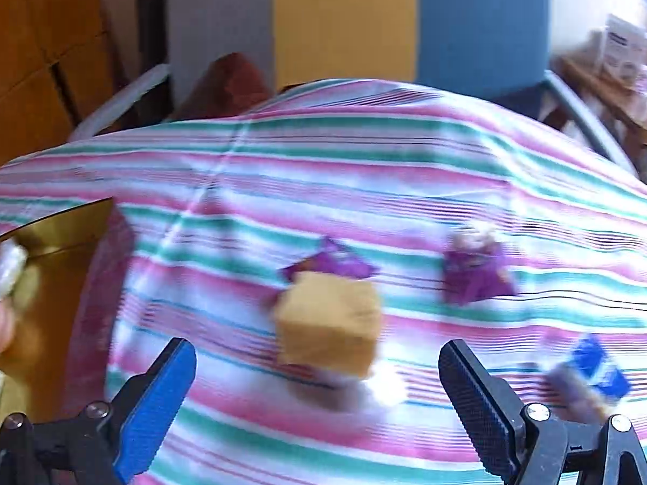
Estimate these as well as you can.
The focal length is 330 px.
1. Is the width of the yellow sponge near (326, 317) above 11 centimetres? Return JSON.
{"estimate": false}
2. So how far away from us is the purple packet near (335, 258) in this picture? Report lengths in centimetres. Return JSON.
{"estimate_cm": 25.7}
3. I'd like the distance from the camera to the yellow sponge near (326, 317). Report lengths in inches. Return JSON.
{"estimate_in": 7.2}
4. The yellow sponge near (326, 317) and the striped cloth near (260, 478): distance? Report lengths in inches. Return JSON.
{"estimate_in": 4.7}
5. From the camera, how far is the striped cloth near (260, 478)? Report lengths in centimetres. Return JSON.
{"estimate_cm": 17.6}
